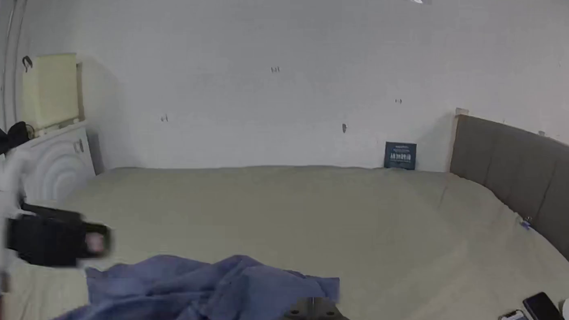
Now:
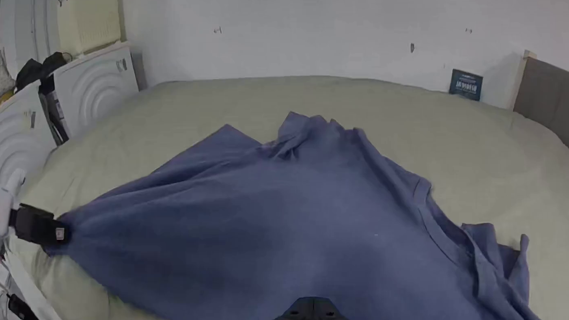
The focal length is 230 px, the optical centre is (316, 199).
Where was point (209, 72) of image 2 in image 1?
[159, 159]
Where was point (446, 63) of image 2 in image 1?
[379, 136]
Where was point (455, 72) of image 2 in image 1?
[388, 144]
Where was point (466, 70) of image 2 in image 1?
[399, 141]
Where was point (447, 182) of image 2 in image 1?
[353, 290]
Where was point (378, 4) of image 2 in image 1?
[311, 89]
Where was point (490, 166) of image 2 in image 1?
[406, 258]
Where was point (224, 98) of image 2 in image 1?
[167, 198]
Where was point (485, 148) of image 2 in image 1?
[404, 237]
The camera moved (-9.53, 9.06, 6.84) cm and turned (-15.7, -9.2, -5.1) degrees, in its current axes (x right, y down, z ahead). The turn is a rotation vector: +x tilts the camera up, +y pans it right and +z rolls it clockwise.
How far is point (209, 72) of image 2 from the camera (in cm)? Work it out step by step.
Match in image 1: (159, 159)
Lens distortion: too large to triangulate
Depth ≈ 107.8 cm
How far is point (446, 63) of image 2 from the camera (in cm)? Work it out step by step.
Match in image 1: (379, 136)
Lens distortion: too large to triangulate
Depth ≈ 86.3 cm
